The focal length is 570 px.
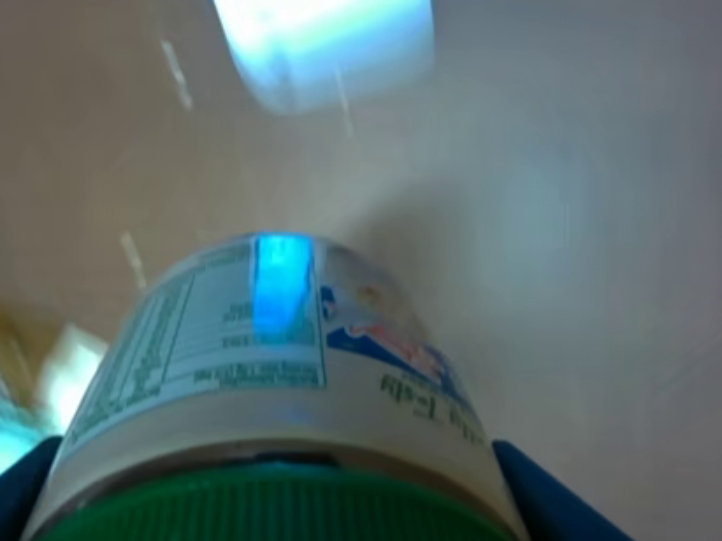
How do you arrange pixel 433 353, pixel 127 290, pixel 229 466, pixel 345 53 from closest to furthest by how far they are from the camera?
pixel 229 466 < pixel 433 353 < pixel 345 53 < pixel 127 290

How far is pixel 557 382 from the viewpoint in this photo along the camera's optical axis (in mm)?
283

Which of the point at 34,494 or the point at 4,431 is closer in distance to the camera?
the point at 34,494

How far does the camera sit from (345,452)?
0.065 m

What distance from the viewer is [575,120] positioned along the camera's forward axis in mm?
281

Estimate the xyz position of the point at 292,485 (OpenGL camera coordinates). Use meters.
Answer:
(-0.007, -0.023, -0.060)

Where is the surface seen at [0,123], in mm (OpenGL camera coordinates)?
(-219, 89, -321)

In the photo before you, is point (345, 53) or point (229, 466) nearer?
point (229, 466)

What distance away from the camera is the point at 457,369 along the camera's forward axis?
28.9cm

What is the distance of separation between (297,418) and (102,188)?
290mm

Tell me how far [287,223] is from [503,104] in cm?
12.2

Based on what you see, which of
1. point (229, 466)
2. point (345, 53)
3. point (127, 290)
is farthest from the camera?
point (127, 290)

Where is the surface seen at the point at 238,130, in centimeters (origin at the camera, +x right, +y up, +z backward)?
(-6.7, 7.6, -30.2)

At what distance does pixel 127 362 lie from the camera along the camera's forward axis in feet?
0.272

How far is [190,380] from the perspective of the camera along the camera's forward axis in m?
0.073

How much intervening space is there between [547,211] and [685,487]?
0.139 meters

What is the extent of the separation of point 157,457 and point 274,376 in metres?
0.017

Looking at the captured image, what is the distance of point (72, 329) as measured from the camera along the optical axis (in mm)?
315

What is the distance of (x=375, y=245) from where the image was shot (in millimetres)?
293

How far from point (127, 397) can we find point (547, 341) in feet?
0.791

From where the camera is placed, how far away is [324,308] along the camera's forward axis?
0.087 metres

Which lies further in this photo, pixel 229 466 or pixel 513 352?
pixel 513 352
